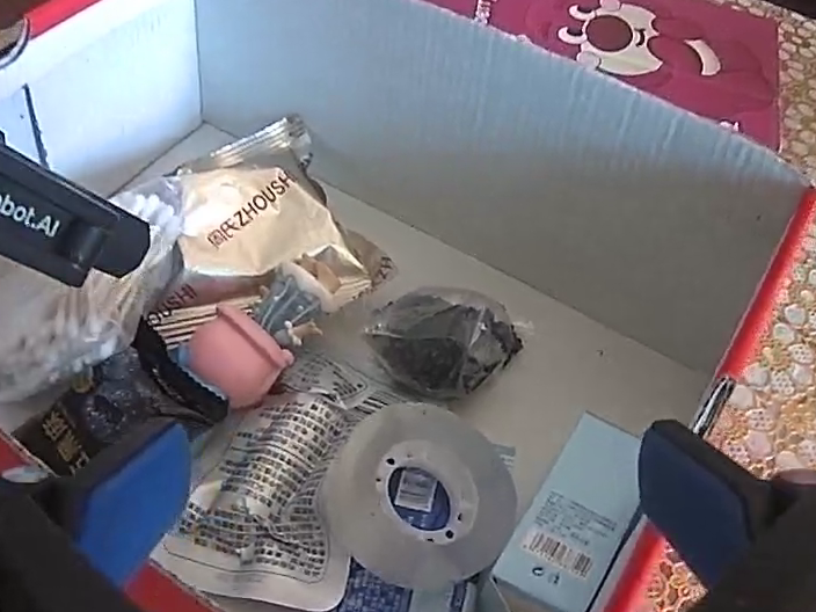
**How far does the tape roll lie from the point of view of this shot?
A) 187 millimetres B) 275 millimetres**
B

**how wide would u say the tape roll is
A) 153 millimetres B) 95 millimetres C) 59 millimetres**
C

